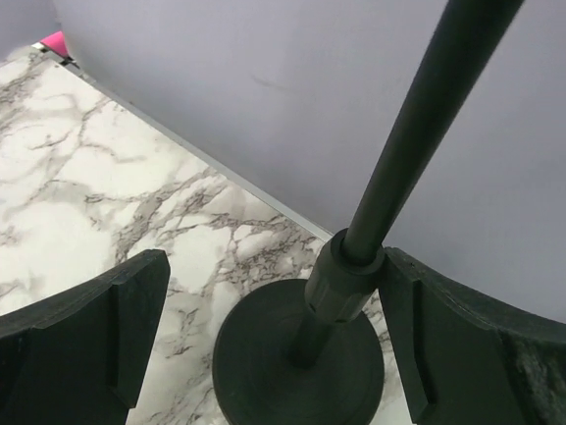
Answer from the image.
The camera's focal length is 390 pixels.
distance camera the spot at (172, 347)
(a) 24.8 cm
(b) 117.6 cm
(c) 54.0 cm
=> a
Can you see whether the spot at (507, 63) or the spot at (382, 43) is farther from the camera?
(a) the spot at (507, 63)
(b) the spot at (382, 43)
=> b
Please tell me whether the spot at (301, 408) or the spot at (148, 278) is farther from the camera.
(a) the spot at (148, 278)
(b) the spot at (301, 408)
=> b
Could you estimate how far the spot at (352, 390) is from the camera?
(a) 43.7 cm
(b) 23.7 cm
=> b
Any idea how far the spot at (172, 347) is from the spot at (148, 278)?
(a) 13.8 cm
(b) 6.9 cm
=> a
